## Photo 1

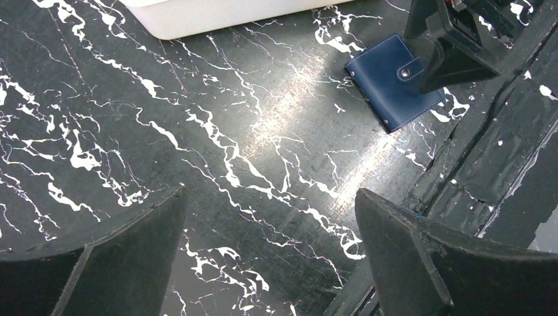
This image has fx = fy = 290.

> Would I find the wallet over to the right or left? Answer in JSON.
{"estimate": "right"}
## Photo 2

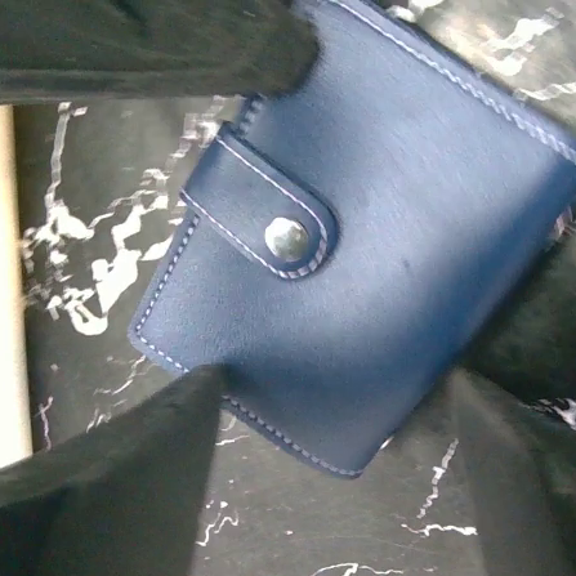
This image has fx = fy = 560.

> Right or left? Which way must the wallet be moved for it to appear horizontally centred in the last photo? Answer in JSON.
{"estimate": "left"}
